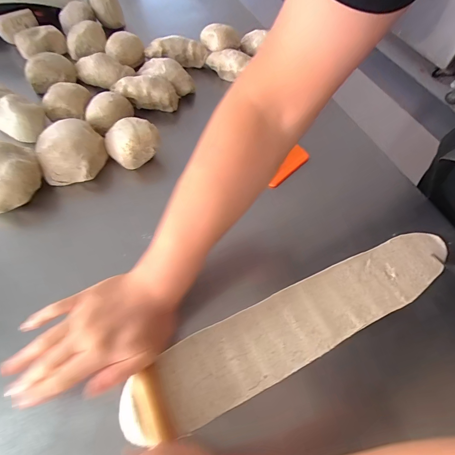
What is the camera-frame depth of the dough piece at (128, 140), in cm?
51.3
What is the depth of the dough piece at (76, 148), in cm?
50.0
